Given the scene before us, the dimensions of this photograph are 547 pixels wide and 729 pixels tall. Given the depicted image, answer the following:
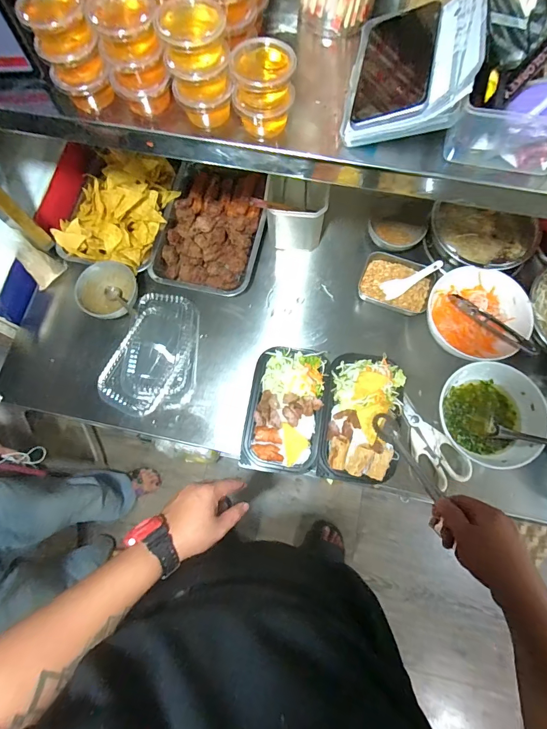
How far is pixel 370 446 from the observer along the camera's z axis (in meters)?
0.581

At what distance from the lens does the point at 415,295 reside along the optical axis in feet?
2.297

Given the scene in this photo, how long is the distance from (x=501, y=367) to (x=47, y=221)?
2.979ft

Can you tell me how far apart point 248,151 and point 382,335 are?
18.53 inches

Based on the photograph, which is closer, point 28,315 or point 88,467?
point 28,315

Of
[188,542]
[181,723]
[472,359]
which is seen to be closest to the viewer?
[181,723]

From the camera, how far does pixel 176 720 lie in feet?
0.766

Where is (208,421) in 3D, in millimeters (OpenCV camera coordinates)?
(-121, 106, 683)

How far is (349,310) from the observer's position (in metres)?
0.773

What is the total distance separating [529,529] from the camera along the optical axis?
131.4 cm

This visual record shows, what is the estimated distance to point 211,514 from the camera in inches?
19.86

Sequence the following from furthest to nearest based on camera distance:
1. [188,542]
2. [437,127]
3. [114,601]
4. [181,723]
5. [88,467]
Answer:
[88,467], [188,542], [114,601], [437,127], [181,723]

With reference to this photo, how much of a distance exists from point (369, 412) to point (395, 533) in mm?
1007

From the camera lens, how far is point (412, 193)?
0.690 metres

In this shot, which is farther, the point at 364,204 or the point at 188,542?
the point at 364,204

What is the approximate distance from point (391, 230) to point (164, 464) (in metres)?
1.148

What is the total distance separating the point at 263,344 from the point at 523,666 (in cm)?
57.9

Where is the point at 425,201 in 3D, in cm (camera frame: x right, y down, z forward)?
(29.3, -31.4, 70.8)

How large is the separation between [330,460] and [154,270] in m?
0.494

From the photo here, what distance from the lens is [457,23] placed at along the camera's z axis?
345 millimetres

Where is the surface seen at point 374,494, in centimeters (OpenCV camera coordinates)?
(38.4, 49.6, 138.7)

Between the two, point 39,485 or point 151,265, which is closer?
point 151,265

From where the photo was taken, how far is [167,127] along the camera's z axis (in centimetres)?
42.1
